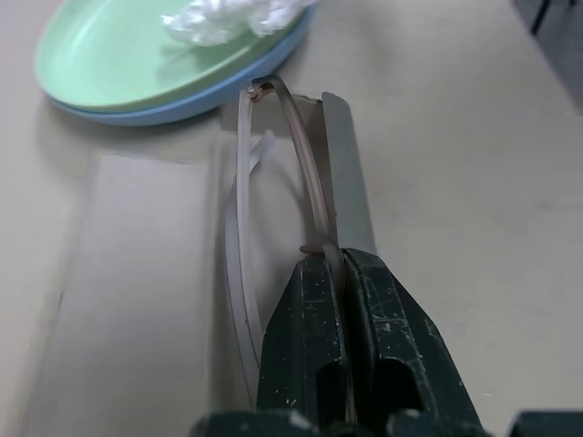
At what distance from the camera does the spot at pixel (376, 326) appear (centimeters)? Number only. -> 6.5
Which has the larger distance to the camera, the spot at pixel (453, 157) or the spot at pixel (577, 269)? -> spot at pixel (453, 157)
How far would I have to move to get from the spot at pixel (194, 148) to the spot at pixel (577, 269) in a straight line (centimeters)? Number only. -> 18.1
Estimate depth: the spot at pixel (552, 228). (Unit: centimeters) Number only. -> 14.3
